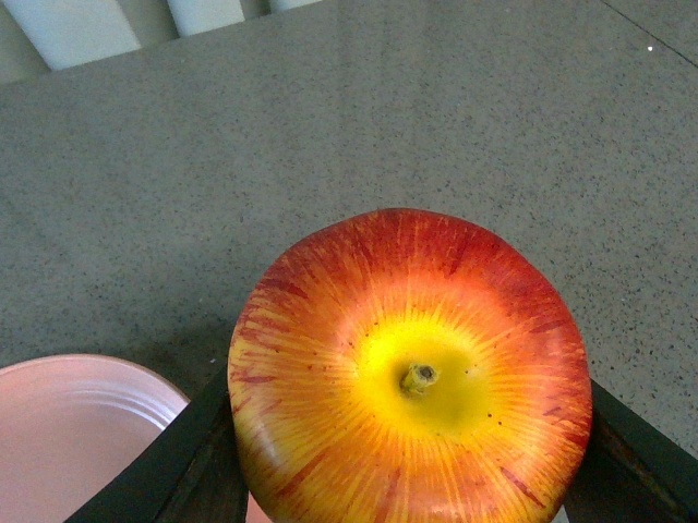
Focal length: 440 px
- depth reading for the point at (281, 19): 0.46 meters
- the point at (428, 160) camera range: 0.35 meters
- measured distance the point at (428, 160) to the point at (416, 402): 0.30 meters
- farthest of the point at (86, 405) and the point at (412, 497): the point at (86, 405)
- the point at (385, 475) camera distance: 0.07 meters
